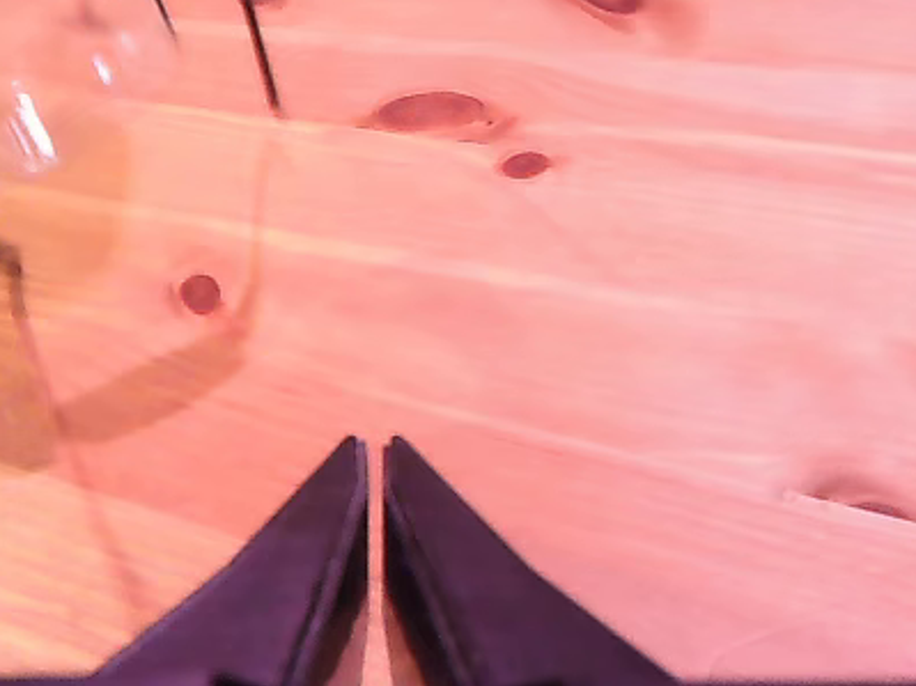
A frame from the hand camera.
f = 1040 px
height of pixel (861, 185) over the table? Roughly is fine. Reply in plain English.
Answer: Relative to the table, the height of pixel (861, 185) is 0.00m.
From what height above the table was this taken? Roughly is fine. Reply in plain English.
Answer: The lens's height over the table is 0.22m.
